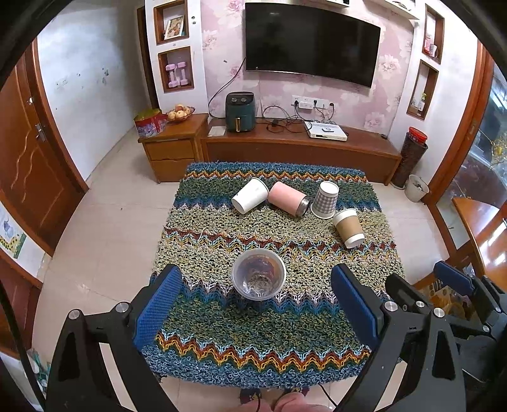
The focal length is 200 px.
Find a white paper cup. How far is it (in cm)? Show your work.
Pixel: (250, 195)
Edges: (237, 210), (264, 183)
Size in the image = sqrt((264 - 237)**2 + (210 - 183)**2) = 38 px
Actual size ~ 10.0 cm
Depth = focal length * actual size / size in the image = 200 * 10.0 / 38 = 52.6 cm
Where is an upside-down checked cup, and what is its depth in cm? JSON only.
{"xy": [325, 200], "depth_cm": 48.4}
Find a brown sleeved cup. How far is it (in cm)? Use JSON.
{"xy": [349, 227], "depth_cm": 43.6}
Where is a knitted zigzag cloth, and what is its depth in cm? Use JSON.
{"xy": [269, 333], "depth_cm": 33.7}
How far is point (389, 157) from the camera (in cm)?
138.1
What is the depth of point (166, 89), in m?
1.299
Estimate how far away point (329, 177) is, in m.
0.637
